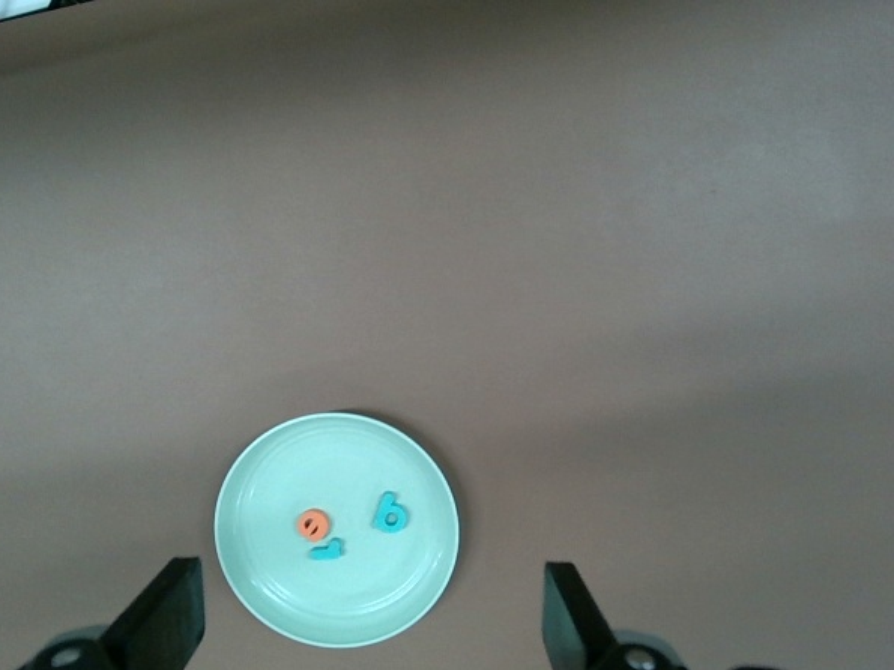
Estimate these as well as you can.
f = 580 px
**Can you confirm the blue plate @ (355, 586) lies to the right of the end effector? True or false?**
False.

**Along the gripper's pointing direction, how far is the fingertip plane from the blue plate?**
Ignoring sideways offset, the blue plate is ahead of the fingertips along the approach axis by 0.317m.

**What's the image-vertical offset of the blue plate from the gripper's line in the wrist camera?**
The gripper-frame vertical offset from the gripper line to the blue plate comes out to 0.170m down.

